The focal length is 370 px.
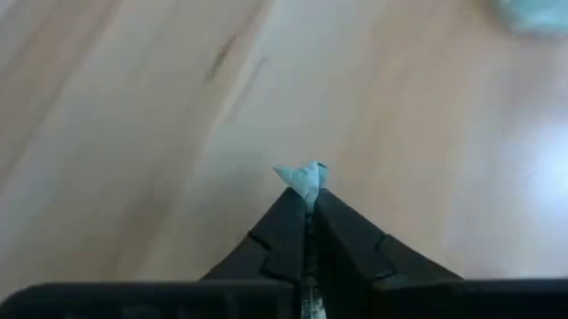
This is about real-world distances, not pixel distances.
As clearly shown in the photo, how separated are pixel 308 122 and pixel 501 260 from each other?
0.091 meters

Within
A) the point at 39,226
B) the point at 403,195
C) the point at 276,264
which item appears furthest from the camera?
the point at 403,195

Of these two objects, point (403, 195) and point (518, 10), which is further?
point (518, 10)

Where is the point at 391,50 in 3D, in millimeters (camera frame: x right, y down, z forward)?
(43, -43, 146)

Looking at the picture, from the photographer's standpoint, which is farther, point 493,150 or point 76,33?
point 493,150

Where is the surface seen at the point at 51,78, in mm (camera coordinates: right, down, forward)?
(-70, -25, 110)

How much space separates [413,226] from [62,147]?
0.118 m

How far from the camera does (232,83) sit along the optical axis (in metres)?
0.125

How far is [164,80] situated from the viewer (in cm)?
11.9

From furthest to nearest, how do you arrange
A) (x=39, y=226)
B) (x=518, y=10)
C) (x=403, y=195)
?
(x=518, y=10), (x=403, y=195), (x=39, y=226)

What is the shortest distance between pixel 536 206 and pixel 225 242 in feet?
0.414

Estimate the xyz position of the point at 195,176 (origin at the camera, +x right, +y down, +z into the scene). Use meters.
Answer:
(-0.028, 0.005, 0.116)

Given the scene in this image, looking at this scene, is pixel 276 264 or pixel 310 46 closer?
pixel 276 264

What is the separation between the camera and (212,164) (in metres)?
0.118

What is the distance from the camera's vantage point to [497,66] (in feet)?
0.526

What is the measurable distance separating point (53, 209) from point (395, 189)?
0.110m

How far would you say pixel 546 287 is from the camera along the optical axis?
3.7 cm

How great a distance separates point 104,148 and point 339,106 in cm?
8.0

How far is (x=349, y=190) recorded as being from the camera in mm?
130

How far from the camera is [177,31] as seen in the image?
0.403 ft

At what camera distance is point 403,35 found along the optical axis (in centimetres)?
14.9

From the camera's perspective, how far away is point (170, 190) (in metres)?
0.113
